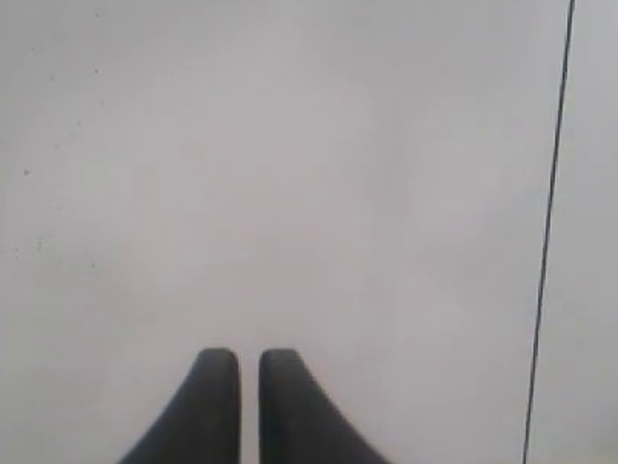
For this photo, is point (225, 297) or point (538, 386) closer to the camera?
Point (225, 297).
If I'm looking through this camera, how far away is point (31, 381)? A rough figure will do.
58 cm.
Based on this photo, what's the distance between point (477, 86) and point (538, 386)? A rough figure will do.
37 cm.
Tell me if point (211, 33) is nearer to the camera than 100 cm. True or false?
True.
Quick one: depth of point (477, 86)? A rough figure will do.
69 cm.
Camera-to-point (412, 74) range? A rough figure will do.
66 cm.
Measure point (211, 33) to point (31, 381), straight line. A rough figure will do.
30 cm.
